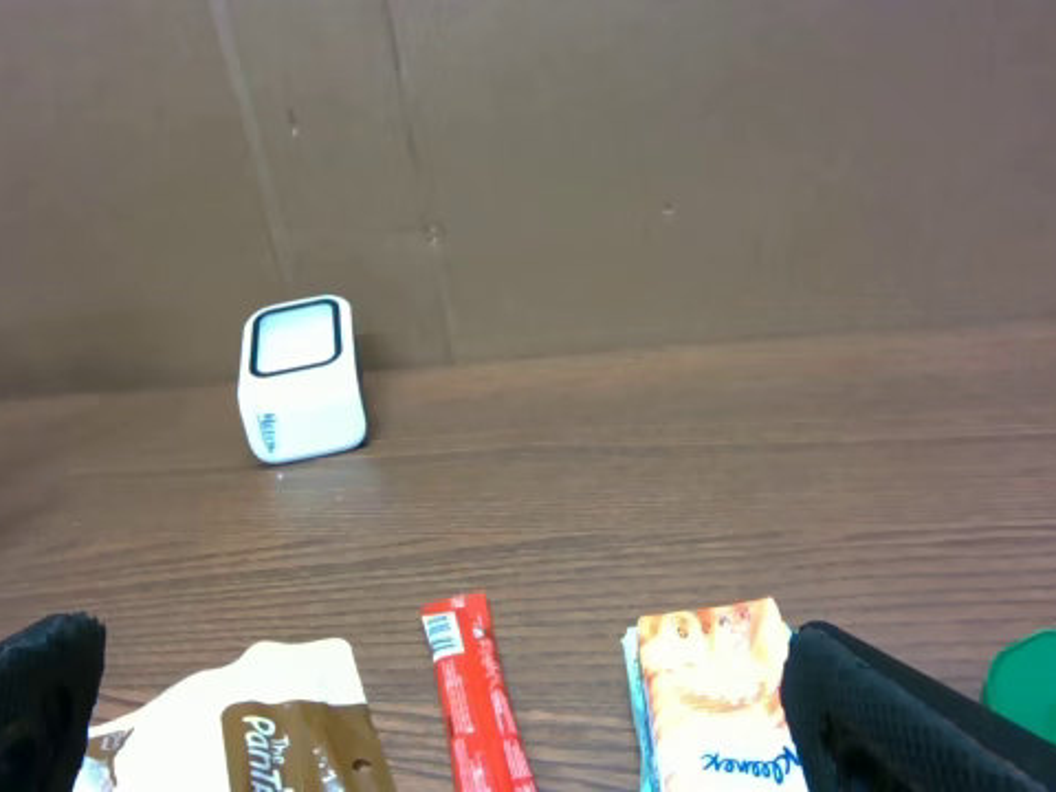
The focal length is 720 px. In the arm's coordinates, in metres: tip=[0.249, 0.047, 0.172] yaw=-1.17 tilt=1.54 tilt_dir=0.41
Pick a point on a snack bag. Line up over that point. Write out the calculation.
Snack bag: pixel (258, 727)
Going straight down, the gripper lands: below the picture
Gap right in the picture ≈ -0.105 m
Gap up in the picture ≈ 0.126 m
Picture right, in the arm's axes = (cos(yaw), sin(yaw)) = (cos(-1.17), sin(-1.17)) = (0.390, -0.921)
Picture up, in the arm's axes = (-sin(yaw), cos(yaw)) = (0.921, 0.390)
Move = gap right × picture right + gap up × picture up = -0.105 × (0.390, -0.921) + 0.126 × (0.921, 0.390) = (0.075, 0.146) m
New position = tip + move = (0.249, 0.047) + (0.075, 0.146) = (0.324, 0.193) m
Length of the move = √(0.075² + 0.146²) = 0.164 m
Lined up before moving (within 0.02 m)? 0.164 ≥ 0.02, so no
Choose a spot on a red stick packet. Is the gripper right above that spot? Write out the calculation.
Red stick packet: pixel (482, 733)
Going straight down, the gripper lands: below the picture
Gap right in the picture ≈ -0.016 m
Gap up in the picture ≈ 0.124 m
Picture right, in the arm's axes = (cos(yaw), sin(yaw)) = (cos(-1.17), sin(-1.17)) = (0.390, -0.921)
Picture up, in the arm's axes = (-sin(yaw), cos(yaw)) = (0.921, 0.390)
Move = gap right × picture right + gap up × picture up = -0.016 × (0.390, -0.921) + 0.124 × (0.921, 0.390) = (0.108, 0.063) m
New position = tip + move = (0.249, 0.047) + (0.108, 0.063) = (0.357, 0.110) m
Length of the move = √(0.108² + 0.063²) = 0.125 m
Lined up (within 0.02 m)? 0.125 ≥ 0.02, so no
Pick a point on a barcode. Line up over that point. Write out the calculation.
Barcode: pixel (443, 630)
Going straight down, the gripper lands: below the picture
Gap right in the picture ≈ -0.033 m
Gap up in the picture ≈ 0.182 m
Picture right, in the arm's axes = (cos(yaw), sin(yaw)) = (cos(-1.17), sin(-1.17)) = (0.390, -0.921)
Picture up, in the arm's axes = (-sin(yaw), cos(yaw)) = (0.921, 0.390)
Move = gap right × picture right + gap up × picture up = -0.033 × (0.390, -0.921) + 0.182 × (0.921, 0.390) = (0.155, 0.101) m
New position = tip + move = (0.249, 0.047) + (0.155, 0.101) = (0.404, 0.148) m
Length of the move = √(0.155² + 0.101²) = 0.185 m
Lined up before moving (within 0.02 m)? 0.185 ≥ 0.02, so no
